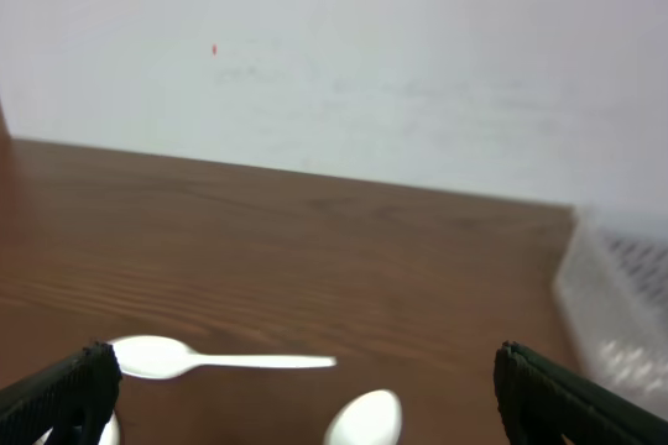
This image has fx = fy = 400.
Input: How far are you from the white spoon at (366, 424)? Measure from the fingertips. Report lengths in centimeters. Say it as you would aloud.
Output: nineteen centimetres
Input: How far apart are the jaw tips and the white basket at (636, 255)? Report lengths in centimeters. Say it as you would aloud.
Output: thirty-six centimetres
